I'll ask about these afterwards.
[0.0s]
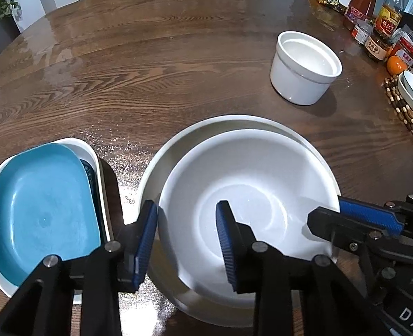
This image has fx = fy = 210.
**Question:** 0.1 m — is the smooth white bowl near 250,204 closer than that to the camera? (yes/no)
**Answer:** No.

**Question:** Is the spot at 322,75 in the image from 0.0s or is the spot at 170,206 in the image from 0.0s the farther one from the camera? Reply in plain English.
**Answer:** The spot at 322,75 in the image from 0.0s, it's more distant.

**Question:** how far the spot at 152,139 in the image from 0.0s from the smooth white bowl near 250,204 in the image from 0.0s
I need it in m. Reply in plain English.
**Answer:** Around 0.113 m.

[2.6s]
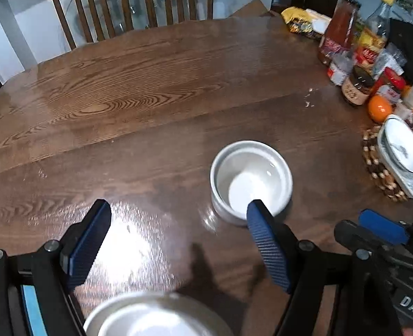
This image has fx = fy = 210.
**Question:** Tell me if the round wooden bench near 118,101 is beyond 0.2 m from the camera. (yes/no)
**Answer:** Yes.

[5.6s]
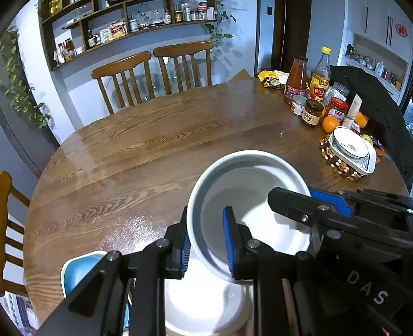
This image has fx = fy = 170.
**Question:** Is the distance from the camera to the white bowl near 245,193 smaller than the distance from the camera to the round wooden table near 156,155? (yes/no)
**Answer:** Yes.

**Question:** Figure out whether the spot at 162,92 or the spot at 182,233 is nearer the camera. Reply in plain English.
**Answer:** The spot at 182,233 is closer.

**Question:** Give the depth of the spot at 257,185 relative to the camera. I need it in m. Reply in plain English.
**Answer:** About 0.126 m from the camera.

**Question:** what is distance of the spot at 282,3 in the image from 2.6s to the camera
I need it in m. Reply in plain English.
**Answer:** It's roughly 2.437 m from the lens.

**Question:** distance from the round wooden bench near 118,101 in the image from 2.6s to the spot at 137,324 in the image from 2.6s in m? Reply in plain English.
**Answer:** The distance is about 0.325 m.

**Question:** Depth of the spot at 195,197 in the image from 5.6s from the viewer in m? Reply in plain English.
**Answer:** Close to 0.094 m.

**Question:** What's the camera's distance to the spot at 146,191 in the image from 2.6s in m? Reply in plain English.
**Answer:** It's roughly 0.256 m from the lens.

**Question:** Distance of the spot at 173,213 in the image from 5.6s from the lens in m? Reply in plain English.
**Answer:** It's 0.275 m away.

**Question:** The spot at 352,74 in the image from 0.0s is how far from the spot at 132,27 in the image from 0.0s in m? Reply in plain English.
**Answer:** Looks like 0.400 m.

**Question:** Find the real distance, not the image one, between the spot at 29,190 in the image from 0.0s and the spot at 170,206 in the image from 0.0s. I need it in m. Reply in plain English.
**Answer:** About 0.154 m, straight-line.

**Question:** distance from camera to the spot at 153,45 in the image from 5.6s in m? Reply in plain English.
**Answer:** The depth is 0.976 m.

